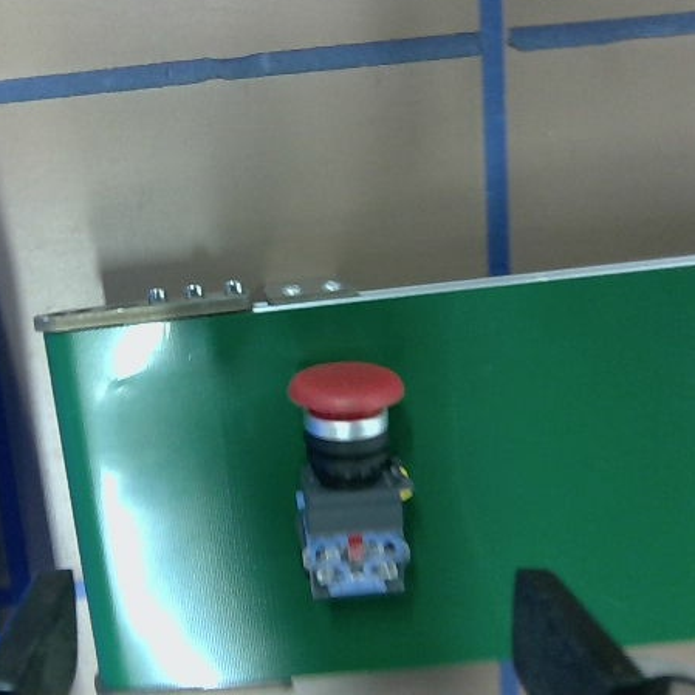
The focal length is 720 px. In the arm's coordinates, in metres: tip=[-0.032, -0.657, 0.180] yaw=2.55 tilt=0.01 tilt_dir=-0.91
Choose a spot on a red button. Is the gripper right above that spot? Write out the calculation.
Red button: pixel (342, 392)
Spot straight below the gripper: (283, 447)
Error right in the picture ≈ 0.021 m
Error up in the picture ≈ 0.023 m
Picture right, in the arm's axes = (cos(yaw), sin(yaw)) = (cos(2.55), sin(2.55)) = (-0.830, 0.558)
Picture up, in the arm's axes = (-sin(yaw), cos(yaw)) = (-0.558, -0.830)
Move = error right * picture right + error up * picture up = 0.021 * (-0.830, 0.558) + 0.023 * (-0.558, -0.830) = (-0.030, -0.007) m
Target = tip + move = (-0.032, -0.657) + (-0.030, -0.007) = (-0.062, -0.664) m
Length of the move = sqrt((-0.030)^2 + (-0.007)^2) = 0.031 m
Lined up (within 0.02 m)? 0.031 >= 0.02, so no
